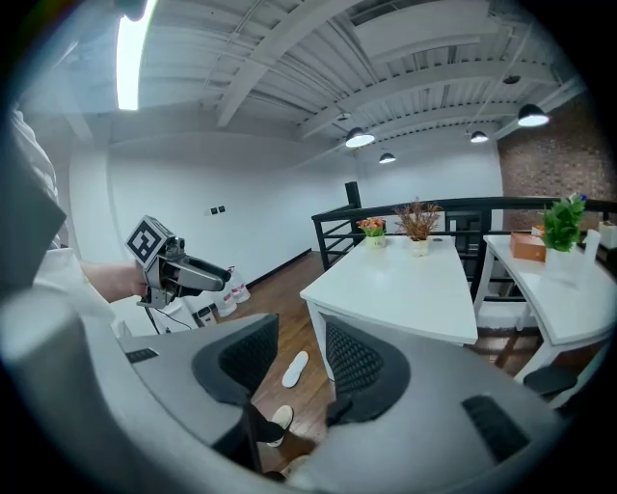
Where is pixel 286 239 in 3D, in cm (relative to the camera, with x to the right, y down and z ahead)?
(-45.9, -8.1, 312.0)

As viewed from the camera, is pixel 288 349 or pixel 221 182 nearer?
pixel 288 349

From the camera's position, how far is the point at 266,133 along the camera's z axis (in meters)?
2.63

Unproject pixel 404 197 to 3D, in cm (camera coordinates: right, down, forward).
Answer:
(385.5, -184.8, 504.5)

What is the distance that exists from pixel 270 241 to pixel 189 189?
167.4cm

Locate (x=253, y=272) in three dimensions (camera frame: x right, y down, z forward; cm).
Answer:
(-100.5, 53.2, 253.6)

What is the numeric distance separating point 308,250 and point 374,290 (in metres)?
3.14

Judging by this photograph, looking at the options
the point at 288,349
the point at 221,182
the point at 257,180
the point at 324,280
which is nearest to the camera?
the point at 324,280

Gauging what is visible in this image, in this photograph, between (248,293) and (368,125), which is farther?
(368,125)

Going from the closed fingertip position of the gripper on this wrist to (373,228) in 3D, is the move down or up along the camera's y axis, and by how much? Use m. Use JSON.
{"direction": "up", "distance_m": 0.146}

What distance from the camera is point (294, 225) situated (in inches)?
129.17

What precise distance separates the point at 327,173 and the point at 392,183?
3.03m

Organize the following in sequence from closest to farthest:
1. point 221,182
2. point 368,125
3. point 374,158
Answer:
point 221,182
point 368,125
point 374,158

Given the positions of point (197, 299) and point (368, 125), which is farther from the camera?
point (368, 125)

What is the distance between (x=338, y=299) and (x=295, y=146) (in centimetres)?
383.7

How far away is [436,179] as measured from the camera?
4128 millimetres

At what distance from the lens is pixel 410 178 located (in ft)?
15.53

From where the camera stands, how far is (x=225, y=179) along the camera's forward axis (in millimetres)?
2121

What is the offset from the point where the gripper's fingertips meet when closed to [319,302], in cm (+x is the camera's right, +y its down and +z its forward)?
(5.2, 17.8, 43.7)

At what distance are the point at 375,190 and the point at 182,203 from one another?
21.123ft

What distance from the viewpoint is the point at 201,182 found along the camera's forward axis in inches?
73.17

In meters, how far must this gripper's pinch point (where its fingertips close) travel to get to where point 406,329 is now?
0.39

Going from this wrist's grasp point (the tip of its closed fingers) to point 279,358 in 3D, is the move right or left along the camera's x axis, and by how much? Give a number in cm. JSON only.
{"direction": "left", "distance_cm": 24.2}

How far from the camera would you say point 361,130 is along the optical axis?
6.849 feet

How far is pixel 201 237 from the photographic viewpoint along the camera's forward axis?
74.98 inches

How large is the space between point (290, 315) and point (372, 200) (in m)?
5.94

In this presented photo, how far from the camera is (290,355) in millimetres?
1069
